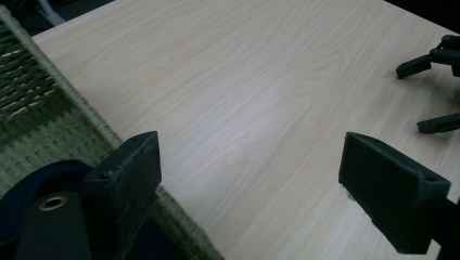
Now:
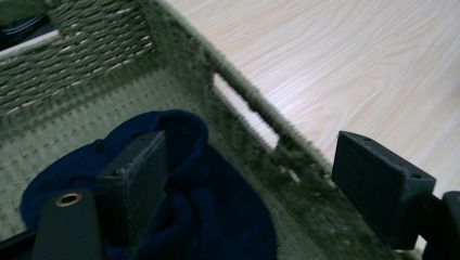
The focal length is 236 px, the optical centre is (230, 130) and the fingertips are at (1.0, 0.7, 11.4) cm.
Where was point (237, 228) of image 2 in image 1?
out of view
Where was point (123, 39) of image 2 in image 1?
[20, 82]
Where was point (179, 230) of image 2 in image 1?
out of view
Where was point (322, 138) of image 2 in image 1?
[249, 167]
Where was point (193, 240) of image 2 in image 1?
out of view
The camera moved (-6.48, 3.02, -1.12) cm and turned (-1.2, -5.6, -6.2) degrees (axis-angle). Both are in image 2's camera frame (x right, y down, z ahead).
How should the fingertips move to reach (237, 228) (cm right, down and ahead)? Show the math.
Match in image 1: out of view, so can't triangulate
Depth by eye ≈ 19.6 cm
Right of the camera = (x − centre x) × depth ÷ focal length = (237 − 230) × 19.6 ÷ 236 = 0.6 cm
Down from the camera = (y − centre y) × depth ÷ focal length = (228 − 130) × 19.6 ÷ 236 = 8.1 cm
From the fingertips = (right, down, depth) − fingertips = (0.6, 8.1, 19.6) − (1.0, 0.7, 11.4) = (-0.4, 7.4, 8.2) cm
Between the fingers? no
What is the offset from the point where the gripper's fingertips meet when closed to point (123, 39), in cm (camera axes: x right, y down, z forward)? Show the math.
Match in image 1: (20, 82)
Lens distortion: small
Without the rotation = (20, 82) rotated by (1.2, 5.6, 6.2) degrees = (63, 61)
Disparity in x = 63 − 123 = -60 px
Pixels from centre = 63 − 230 = -167 px
Depth = (focal length × move right − pixels from centre × move ahead) ÷ disparity = (236 × (-6.48) − (-167) × (-1.12)) ÷ (-60) = (-1529.28 − 187.04) ÷ (-60) = -1716.32 ÷ (-60) = 28.6 cm
Right of the camera = (x − centre x) × depth ÷ focal length = (123 − 230) × 28.6 ÷ 236 = -13.0 cm
Down from the camera = (y − centre y) × depth ÷ focal length = (39 − 130) × 28.6 ÷ 236 = -11.0 cm
From the fingertips = (right, down, depth) − fingertips = (-13.0, -11.0, 28.6) − (1.0, 0.7, 11.4) = (-14.0, -11.7, 17.2) cm
Between the fingers? no
